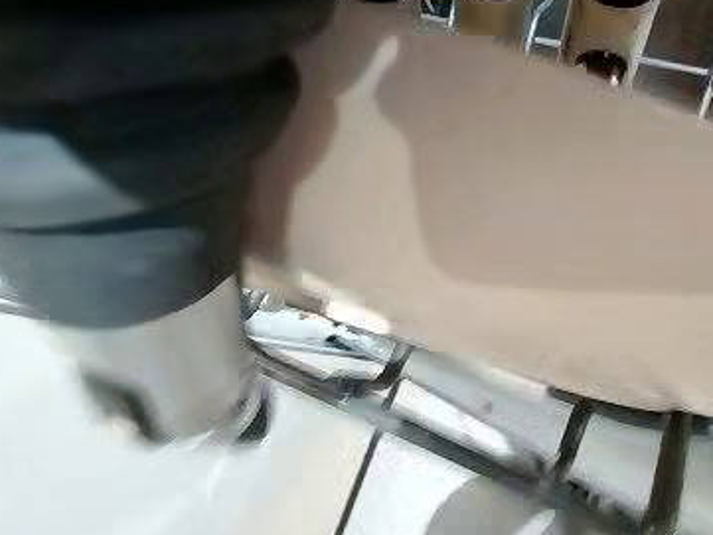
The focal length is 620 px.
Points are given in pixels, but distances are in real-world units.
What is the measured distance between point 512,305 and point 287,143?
0.04 metres

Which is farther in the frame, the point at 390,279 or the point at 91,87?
the point at 390,279

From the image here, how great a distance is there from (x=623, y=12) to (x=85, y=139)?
0.370 ft

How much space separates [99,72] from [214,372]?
0.06m

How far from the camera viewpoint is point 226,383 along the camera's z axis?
11.5 centimetres

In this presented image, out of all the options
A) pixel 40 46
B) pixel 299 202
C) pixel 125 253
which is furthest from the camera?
pixel 299 202

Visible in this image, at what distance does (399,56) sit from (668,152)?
1.60 inches

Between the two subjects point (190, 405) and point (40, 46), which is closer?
point (40, 46)

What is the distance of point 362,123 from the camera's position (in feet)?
0.33

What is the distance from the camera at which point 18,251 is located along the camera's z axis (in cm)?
7.6

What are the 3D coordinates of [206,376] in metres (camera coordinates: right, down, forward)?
(-0.025, 0.018, 0.105)

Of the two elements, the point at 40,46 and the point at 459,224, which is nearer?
the point at 40,46

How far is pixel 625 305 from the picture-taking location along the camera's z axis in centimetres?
8.7

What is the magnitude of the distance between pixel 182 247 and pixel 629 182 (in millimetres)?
60

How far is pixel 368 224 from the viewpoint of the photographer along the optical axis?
0.346 ft

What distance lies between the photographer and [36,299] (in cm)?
8.2

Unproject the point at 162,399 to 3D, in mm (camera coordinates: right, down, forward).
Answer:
(-31, 22, 103)

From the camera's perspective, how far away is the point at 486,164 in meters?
0.09

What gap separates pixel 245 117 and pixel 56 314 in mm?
37

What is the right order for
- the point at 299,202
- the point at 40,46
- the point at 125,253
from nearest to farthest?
the point at 40,46 < the point at 125,253 < the point at 299,202

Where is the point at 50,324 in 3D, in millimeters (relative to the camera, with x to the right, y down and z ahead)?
(-41, 8, 86)

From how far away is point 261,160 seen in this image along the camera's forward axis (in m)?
0.11

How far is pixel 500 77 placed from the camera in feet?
0.28
